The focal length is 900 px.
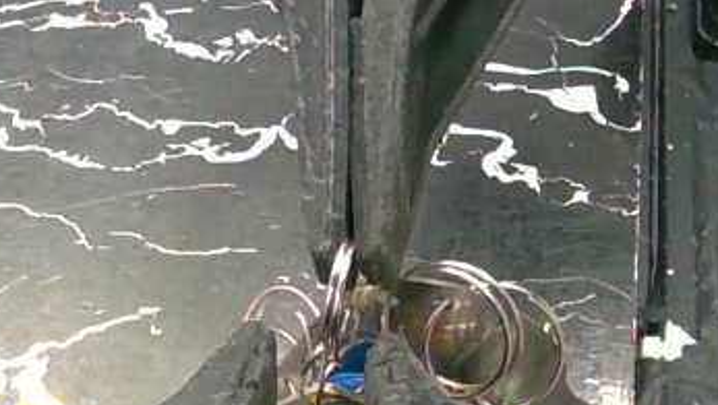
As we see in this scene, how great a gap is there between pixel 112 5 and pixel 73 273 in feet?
0.44

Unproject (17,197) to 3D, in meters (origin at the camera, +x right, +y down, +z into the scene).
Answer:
(-0.127, -0.002, 0.329)

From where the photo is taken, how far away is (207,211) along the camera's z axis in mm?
323

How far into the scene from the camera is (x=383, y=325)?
0.476ft

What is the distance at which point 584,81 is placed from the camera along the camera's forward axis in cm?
35.2

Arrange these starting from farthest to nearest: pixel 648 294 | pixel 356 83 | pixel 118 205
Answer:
pixel 118 205 > pixel 648 294 > pixel 356 83

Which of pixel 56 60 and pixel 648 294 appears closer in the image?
pixel 648 294

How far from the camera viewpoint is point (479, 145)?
1.102ft

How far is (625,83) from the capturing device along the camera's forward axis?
1.150 feet

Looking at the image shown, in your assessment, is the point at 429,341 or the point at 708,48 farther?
the point at 708,48

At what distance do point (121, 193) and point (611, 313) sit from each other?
17.8 cm

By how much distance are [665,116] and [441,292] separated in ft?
0.71

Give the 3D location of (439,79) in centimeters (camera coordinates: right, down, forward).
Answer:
(1.4, -2.1, 15.8)

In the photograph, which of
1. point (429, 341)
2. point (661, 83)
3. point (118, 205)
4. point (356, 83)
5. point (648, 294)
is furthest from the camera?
point (661, 83)

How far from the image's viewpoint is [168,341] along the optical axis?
293 millimetres

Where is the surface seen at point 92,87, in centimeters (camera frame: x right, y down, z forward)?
(-10.8, -4.6, 35.9)

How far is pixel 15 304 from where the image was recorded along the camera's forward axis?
0.995 feet

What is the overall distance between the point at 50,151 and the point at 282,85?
93mm

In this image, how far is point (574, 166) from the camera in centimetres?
32.9

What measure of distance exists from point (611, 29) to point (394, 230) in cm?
26.1

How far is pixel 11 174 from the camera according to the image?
33.5 cm

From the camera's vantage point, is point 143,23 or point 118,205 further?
point 143,23
